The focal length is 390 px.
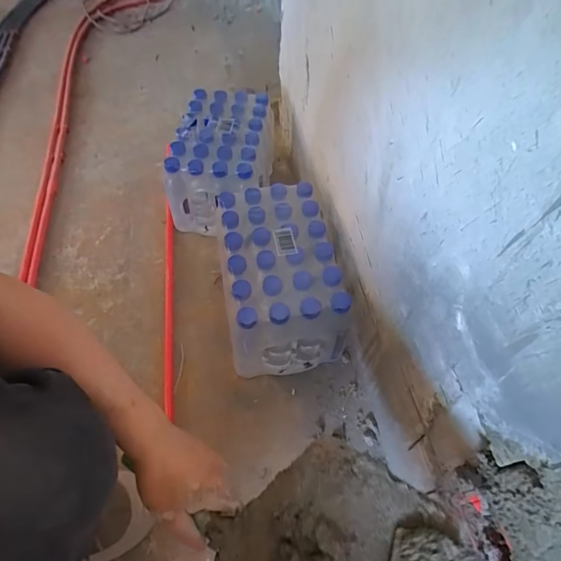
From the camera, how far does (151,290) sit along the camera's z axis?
32.13 inches

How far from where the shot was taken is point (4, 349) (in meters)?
0.34

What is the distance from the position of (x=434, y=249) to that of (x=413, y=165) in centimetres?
9.2

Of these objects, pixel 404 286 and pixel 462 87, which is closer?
pixel 462 87

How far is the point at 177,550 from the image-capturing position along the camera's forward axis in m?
0.57

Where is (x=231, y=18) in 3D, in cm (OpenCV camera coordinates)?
(-18.4, -98.3, 146.9)

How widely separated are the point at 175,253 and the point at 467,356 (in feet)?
2.19

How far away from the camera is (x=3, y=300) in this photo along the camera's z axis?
35.4 cm

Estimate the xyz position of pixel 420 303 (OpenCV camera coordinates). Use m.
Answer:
(0.162, 0.026, 0.453)

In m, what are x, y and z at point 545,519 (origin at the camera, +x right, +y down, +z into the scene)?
(0.205, 0.185, 0.302)

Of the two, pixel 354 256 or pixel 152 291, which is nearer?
pixel 354 256

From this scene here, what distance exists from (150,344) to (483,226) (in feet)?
2.09

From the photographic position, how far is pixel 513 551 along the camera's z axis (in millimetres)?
346

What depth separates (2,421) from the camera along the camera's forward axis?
0.25 m

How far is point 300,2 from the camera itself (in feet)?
2.32

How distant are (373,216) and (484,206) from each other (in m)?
0.24

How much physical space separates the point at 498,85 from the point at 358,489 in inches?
13.56

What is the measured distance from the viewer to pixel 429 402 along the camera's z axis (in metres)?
0.47

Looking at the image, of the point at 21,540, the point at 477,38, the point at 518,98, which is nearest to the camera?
the point at 21,540

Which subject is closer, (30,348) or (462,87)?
(462,87)

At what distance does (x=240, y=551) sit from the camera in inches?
14.39

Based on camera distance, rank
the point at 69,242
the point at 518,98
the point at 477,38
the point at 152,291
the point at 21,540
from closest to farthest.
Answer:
the point at 21,540, the point at 518,98, the point at 477,38, the point at 152,291, the point at 69,242

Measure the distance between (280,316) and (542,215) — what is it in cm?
39.0
